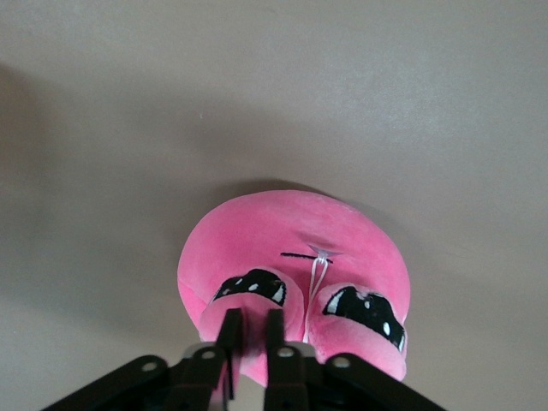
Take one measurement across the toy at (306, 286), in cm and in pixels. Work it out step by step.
True span ≈ 20.7 cm
Endpoints: (180, 291), (408, 282)
Span in pixels = √((408 - 180)² + (291 - 282)²) = 228 px
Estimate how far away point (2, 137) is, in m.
0.326
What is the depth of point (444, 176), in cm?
30.6
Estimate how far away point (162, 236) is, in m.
0.345
